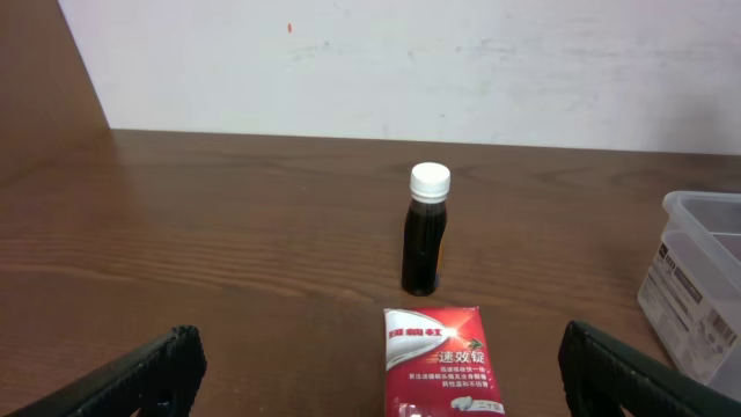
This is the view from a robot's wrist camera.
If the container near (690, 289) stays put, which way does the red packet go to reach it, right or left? right
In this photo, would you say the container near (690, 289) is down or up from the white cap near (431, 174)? down
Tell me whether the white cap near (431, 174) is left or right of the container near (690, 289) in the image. left
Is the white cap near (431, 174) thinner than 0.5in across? no
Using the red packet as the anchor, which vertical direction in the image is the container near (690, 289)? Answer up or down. up
